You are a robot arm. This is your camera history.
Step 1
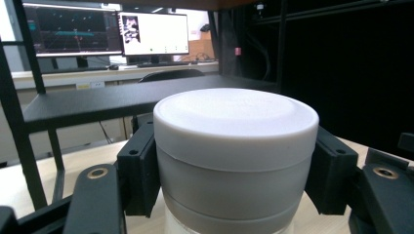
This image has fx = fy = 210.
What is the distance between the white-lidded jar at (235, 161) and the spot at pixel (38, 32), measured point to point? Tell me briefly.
About 186.5 cm.
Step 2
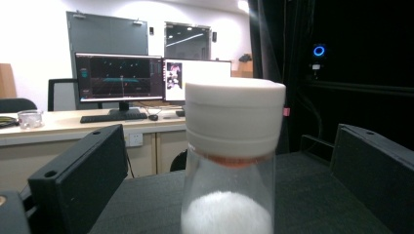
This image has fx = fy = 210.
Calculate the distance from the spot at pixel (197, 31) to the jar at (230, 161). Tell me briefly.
360.6 cm
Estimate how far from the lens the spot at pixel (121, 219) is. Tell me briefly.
Depth: 53.8 cm.
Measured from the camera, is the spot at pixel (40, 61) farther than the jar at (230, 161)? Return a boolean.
True
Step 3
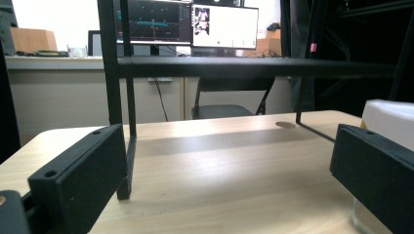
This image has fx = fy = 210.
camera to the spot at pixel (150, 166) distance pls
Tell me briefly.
Looks like 33.5 cm.
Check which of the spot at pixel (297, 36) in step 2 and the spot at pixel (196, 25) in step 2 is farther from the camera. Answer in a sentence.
The spot at pixel (196, 25) in step 2 is more distant.
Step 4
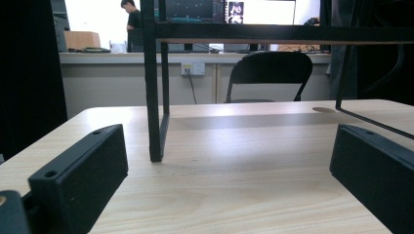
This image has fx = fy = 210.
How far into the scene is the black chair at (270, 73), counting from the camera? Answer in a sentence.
The black chair at (270, 73) sits about 97.2 cm away.
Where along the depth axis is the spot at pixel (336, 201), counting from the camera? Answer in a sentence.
That's 19.6 cm.
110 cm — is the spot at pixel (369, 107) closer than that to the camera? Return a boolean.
True
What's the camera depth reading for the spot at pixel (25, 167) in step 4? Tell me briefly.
Depth: 26.7 cm.
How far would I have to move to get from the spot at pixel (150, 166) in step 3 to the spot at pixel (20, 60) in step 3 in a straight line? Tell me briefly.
Just about 136.0 cm.
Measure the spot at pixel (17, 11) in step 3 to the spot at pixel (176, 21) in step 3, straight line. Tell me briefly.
Close to 307.4 cm.
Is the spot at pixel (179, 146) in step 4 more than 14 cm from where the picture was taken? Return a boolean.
True
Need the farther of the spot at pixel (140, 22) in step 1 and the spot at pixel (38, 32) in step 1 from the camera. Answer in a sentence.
It's the spot at pixel (140, 22) in step 1.
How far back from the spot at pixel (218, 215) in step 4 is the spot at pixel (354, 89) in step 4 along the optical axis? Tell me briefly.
111.0 cm farther.
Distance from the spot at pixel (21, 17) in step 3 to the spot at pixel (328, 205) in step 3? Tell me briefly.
~445.3 cm
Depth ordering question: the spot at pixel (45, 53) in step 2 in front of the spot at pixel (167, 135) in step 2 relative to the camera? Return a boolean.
False
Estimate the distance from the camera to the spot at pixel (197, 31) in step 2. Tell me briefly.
Maybe 342.5 cm.
